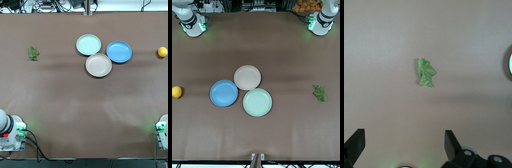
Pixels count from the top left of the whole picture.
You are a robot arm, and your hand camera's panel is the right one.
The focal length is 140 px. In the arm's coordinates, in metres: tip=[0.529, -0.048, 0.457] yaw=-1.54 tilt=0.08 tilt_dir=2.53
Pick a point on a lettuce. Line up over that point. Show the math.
Lettuce: pixel (426, 72)
Spot straight below the gripper: (416, 83)
Gap right in the picture: about 0.044 m
Gap up in the picture: about 0.050 m
Picture right, in the arm's axes = (cos(yaw), sin(yaw)) = (cos(-1.54), sin(-1.54)) = (0.031, -1.000)
Picture up, in the arm's axes = (-sin(yaw), cos(yaw)) = (1.000, 0.031)
Move = gap right * picture right + gap up * picture up = 0.044 * (0.031, -1.000) + 0.050 * (1.000, 0.031) = (0.051, -0.042) m
Goal = tip + move = (0.529, -0.048) + (0.051, -0.042) = (0.580, -0.090) m
Distance to move = sqrt(0.051^2 + (-0.042)^2) = 0.066 m
Lined up already (within 0.02 m)? 0.066 >= 0.02, so no
